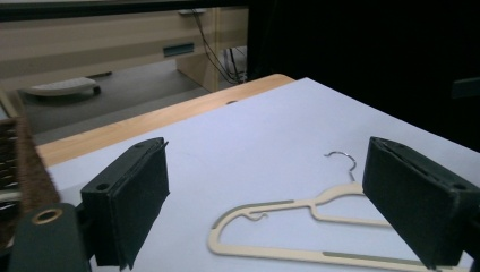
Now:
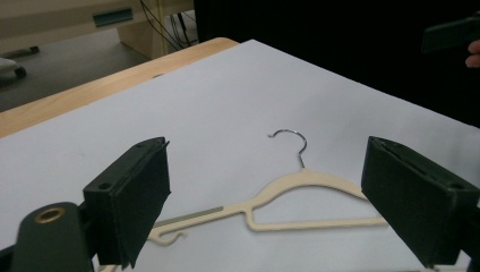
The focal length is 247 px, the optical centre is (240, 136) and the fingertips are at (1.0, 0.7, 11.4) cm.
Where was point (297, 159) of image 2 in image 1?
[348, 174]
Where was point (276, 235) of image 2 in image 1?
[335, 225]
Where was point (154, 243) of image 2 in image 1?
[246, 217]
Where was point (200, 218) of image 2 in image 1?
[278, 206]
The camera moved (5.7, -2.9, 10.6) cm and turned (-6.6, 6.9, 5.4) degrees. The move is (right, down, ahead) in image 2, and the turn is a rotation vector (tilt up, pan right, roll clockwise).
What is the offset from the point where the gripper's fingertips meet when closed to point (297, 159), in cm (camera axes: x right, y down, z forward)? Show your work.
In image 1: (348, 174)
Lens distortion: small
With the camera's turn undone = (348, 174) rotated by (6.6, -6.9, -5.4) degrees = (315, 136)
Shift in y = 136 - 159 = -23 px
Pixels from centre = 136 - 136 = 0 px
Depth = (focal length * move down - pixels from centre * move ahead) / shift = (247 * (-2.9) - 0 * 10.6) / (-23) = (-716.3 - 0) / (-23) = -716.3 / (-23) = 31.1 cm
Right of the camera = (x - centre x) * depth / focal length = (297 - 240) * 31.1 / 247 = 7.2 cm
Down from the camera = (y - centre y) * depth / focal length = (159 - 136) * 31.1 / 247 = 2.9 cm
From the fingertips = (right, down, depth) - fingertips = (7.2, 2.9, 31.1) - (1.0, 0.7, 11.4) = (6.2, 2.2, 19.7) cm
Is that point where the fingertips would close? no
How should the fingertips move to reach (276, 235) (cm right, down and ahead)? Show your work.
In image 1: (335, 225)
Lens distortion: small
With the camera's turn undone = (335, 225) rotated by (6.6, -6.9, -5.4) degrees = (306, 184)
Shift in y = 184 - 235 = -51 px
Pixels from centre = 184 - 136 = 48 px
Depth = (focal length * move down - pixels from centre * move ahead) / shift = (247 * (-2.9) - 48 * 10.6) / (-51) = (-716.3 - 508.8) / (-51) = -1225.1 / (-51) = 24.0 cm
Right of the camera = (x - centre x) * depth / focal length = (276 - 240) * 24.0 / 247 = 3.5 cm
Down from the camera = (y - centre y) * depth / focal length = (235 - 136) * 24.0 / 247 = 9.6 cm
From the fingertips = (right, down, depth) - fingertips = (3.5, 9.6, 24.0) - (1.0, 0.7, 11.4) = (2.5, 8.9, 12.6) cm
Is that point where the fingertips would close? no
